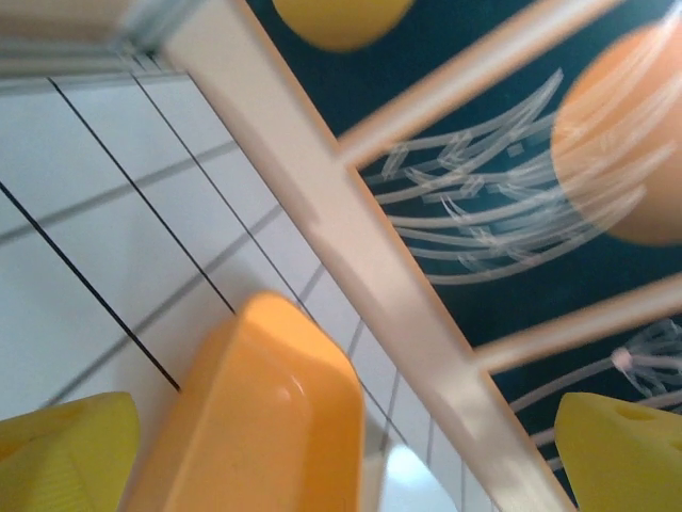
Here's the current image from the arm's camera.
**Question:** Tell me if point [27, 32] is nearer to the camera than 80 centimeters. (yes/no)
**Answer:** yes

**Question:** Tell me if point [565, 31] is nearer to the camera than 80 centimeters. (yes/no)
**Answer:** yes

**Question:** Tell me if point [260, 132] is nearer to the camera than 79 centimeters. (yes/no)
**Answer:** yes

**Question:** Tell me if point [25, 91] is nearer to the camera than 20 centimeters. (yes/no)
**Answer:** no

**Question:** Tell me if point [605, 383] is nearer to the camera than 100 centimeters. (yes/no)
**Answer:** yes

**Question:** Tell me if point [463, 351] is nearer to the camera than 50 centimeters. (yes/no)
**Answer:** no

